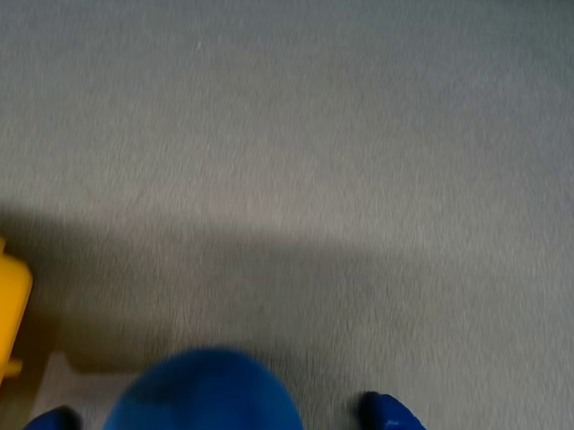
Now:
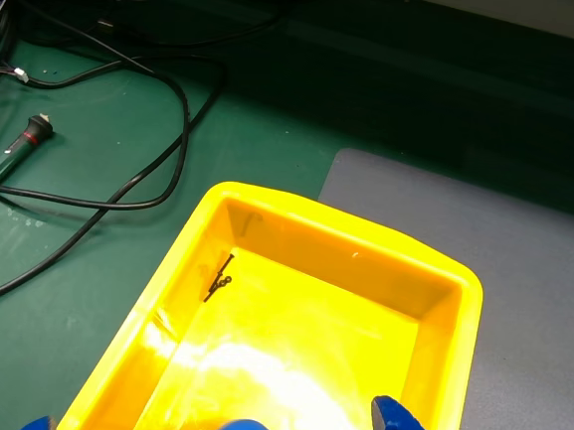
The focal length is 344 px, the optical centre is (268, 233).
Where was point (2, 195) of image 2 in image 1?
out of view
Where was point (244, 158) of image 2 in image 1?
out of view
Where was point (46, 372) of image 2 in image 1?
out of view
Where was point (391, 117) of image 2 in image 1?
out of view
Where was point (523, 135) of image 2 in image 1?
out of view
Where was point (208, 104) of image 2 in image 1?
out of view
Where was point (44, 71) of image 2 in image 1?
out of view
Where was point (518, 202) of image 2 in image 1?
out of view
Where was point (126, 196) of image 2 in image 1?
out of view
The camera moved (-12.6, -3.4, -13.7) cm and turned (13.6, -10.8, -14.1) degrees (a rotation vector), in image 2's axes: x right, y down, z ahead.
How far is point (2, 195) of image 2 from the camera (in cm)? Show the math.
Same point in image 1: out of view, so can't triangulate
Depth by eye: about 26.3 cm
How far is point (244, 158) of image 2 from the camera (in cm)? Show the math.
Same point in image 1: out of view, so can't triangulate
Depth by eye: about 27.4 cm
